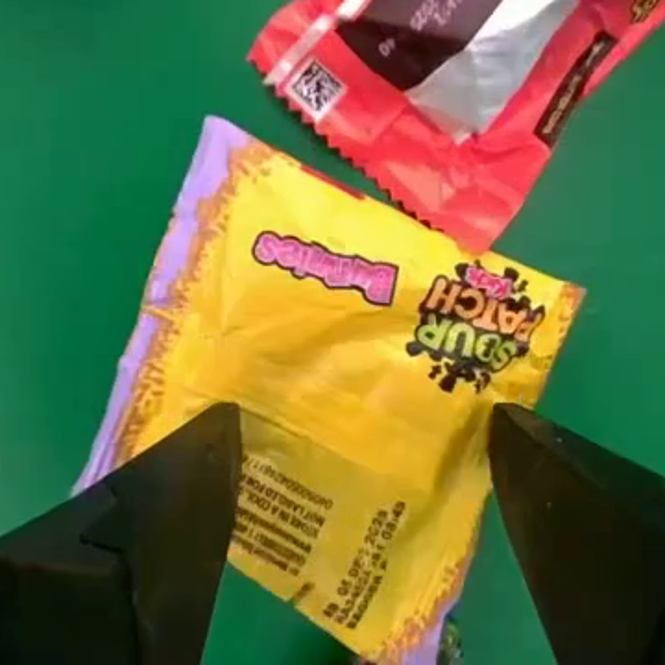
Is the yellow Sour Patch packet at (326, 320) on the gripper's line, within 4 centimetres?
Yes.
